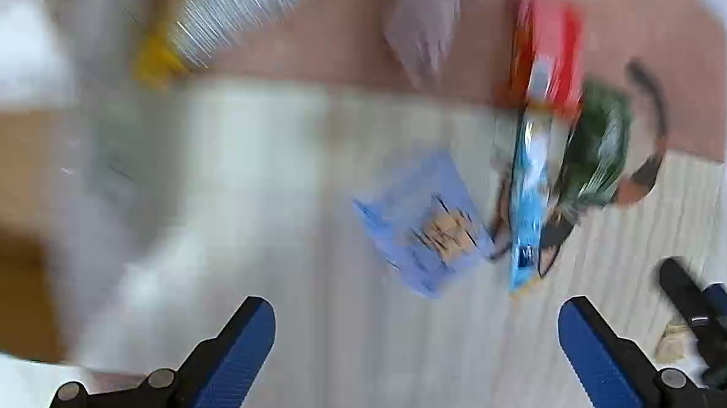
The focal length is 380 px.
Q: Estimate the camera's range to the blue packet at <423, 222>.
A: Approx. 10.0 inches.
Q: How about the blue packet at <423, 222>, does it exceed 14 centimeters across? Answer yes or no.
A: No.
